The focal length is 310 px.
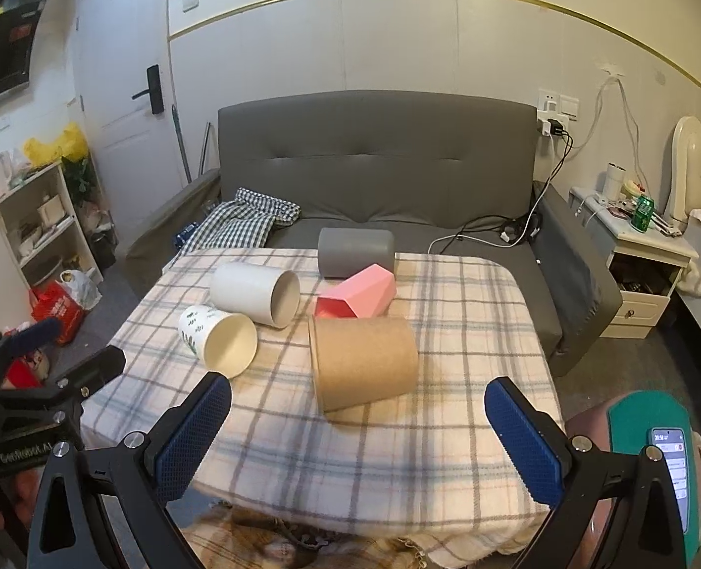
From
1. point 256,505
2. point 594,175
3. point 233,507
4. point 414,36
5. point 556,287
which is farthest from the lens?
point 594,175

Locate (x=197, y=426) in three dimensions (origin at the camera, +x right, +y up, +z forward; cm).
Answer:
(-4.7, -4.3, 7.8)

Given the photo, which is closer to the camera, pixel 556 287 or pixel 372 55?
pixel 556 287

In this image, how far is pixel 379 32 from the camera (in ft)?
2.485

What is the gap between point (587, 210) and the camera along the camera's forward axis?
796 millimetres

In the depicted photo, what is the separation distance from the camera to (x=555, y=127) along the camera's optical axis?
740 millimetres

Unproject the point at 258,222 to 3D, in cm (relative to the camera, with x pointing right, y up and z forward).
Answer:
(-28.3, 19.1, 89.8)

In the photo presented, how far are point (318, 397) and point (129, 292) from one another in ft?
5.175

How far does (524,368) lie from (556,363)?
486 mm

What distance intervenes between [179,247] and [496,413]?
1063 millimetres

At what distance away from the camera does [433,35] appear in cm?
72.4

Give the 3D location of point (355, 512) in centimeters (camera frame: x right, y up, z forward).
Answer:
(0.2, -17.9, 19.1)

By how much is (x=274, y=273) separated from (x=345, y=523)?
10.42 inches

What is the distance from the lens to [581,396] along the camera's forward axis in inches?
28.62

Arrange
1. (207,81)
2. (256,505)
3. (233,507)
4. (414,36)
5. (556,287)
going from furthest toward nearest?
(207,81) > (414,36) > (556,287) > (233,507) > (256,505)

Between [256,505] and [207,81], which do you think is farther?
[207,81]

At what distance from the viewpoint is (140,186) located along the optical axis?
1357mm

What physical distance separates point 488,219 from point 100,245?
2.155 m

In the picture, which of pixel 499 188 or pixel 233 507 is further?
pixel 499 188

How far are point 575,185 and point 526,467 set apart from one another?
48.74 inches

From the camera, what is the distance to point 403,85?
859mm

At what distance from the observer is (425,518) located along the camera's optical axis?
0.596 feet

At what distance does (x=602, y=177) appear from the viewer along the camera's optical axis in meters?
0.833
